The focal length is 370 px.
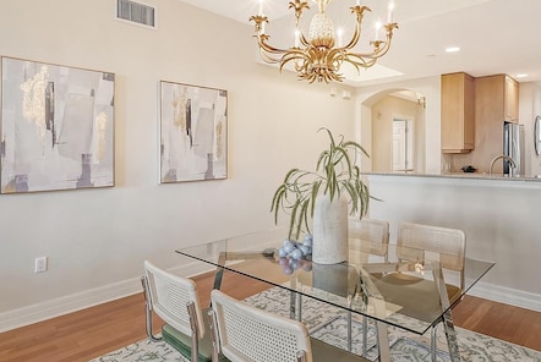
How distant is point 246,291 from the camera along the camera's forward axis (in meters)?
3.59

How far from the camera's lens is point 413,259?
2115 mm

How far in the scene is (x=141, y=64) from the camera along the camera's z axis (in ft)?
11.9

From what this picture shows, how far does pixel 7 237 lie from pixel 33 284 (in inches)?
16.6

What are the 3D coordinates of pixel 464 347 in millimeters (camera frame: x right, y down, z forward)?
(1308, 1120, 2393)

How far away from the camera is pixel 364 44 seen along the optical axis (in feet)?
12.4

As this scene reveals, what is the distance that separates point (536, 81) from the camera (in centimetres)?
555

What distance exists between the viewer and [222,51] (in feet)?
13.8

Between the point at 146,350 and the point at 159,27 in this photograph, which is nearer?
the point at 146,350

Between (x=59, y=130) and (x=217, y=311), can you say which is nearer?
(x=217, y=311)

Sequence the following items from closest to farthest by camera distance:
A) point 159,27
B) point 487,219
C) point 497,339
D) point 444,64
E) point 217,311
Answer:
point 217,311, point 497,339, point 487,219, point 159,27, point 444,64

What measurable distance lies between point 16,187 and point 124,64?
1348 mm

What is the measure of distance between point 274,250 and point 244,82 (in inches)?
106

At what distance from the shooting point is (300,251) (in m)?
2.18

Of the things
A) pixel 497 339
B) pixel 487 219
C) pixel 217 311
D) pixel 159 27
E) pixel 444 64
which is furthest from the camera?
pixel 444 64

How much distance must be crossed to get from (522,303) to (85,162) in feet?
12.8

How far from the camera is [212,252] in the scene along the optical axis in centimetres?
241

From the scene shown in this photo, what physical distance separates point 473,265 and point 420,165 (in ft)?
21.5

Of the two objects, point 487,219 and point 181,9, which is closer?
point 487,219

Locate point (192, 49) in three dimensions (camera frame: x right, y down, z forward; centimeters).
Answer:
(-81, -141, 395)

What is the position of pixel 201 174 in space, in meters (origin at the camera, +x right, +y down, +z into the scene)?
(-0.73, -0.08, 4.10)

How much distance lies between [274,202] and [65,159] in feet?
6.76

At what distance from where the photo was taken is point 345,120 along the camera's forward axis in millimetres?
6113
